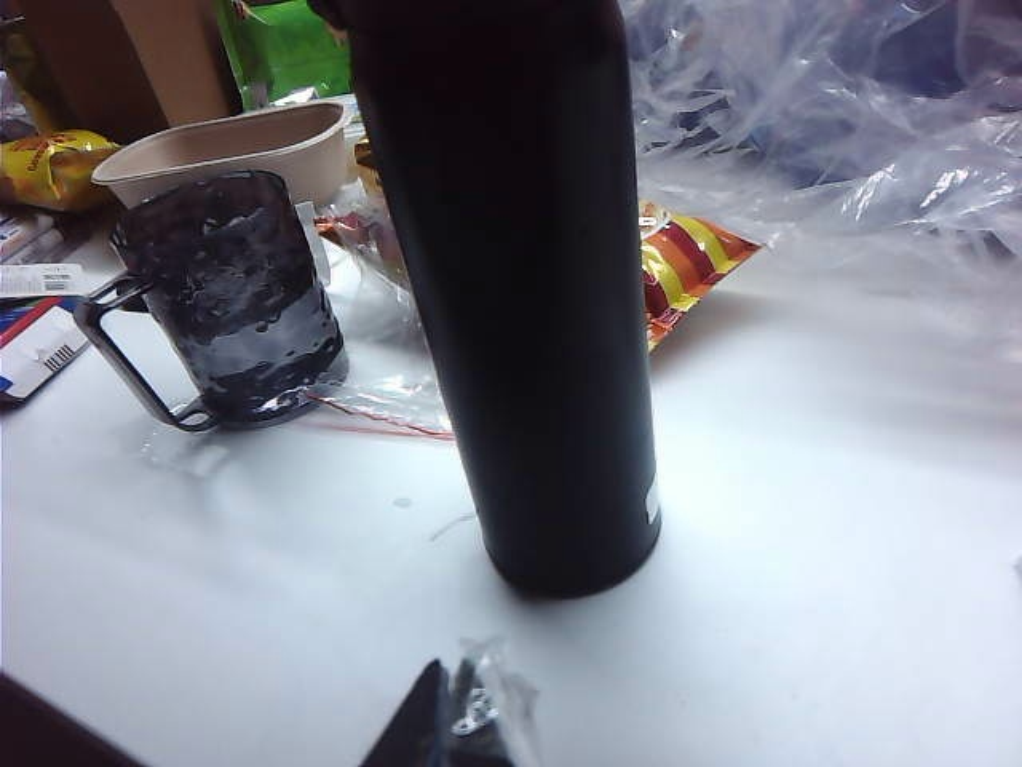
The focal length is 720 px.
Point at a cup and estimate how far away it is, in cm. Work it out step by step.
Location: (232, 306)
Opposite edges: (161, 196), (245, 427)
Size in the image = sqrt((245 - 161)**2 + (427 - 196)**2) = 246 px
Real size ~ 11.2 cm
Depth = focal length * real size / size in the image = 720 * 11.2 / 246 = 32.8 cm
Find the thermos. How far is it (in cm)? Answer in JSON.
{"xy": [519, 288], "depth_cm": 17.2}
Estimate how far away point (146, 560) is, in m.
0.29
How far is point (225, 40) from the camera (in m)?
0.65
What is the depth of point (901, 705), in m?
0.20
